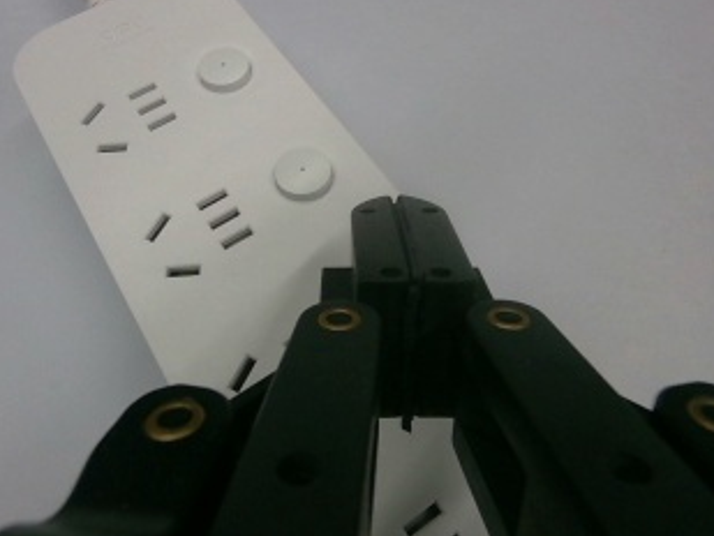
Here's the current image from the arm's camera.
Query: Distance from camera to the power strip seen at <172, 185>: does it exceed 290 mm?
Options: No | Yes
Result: No
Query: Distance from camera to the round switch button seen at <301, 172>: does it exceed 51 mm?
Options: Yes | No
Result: Yes
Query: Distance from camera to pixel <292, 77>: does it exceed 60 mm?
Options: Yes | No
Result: Yes
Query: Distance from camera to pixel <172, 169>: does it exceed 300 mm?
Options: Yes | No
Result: No
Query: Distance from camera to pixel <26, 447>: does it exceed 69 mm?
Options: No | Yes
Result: Yes
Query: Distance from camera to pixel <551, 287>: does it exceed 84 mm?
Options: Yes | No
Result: Yes
